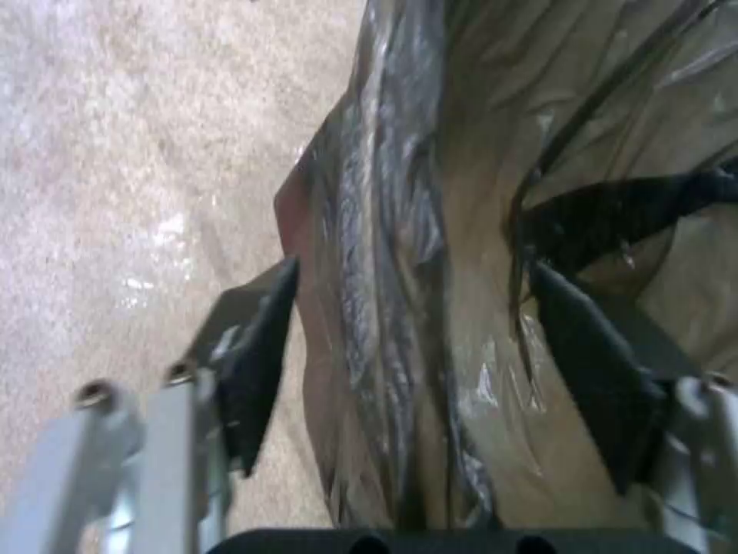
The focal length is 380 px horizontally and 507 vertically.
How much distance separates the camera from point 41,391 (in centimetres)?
26.3

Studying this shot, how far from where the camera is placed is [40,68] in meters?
0.303

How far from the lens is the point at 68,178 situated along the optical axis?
0.959 ft

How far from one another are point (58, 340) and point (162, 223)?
0.095 meters

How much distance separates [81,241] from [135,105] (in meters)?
0.096

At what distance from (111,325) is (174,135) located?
0.414 feet

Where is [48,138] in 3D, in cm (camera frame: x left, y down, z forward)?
(25.2, -8.6, 29.5)

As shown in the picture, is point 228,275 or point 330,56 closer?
point 228,275

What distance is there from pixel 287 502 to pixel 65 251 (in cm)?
21.9

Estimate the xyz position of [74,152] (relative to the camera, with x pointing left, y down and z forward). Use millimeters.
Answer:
(234, -79, 297)

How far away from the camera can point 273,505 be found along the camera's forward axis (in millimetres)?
260

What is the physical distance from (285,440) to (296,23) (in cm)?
28.2

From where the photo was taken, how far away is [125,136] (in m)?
0.308

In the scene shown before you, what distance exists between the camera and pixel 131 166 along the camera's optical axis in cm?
30.5

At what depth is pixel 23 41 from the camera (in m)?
0.303

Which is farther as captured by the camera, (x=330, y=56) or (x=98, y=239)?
(x=330, y=56)

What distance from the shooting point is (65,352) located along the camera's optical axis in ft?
0.886

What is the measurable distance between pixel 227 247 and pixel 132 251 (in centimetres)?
7.1

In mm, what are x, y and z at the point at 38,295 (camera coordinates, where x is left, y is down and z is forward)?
(241, 6, 273)

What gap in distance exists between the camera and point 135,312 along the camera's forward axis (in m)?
0.286
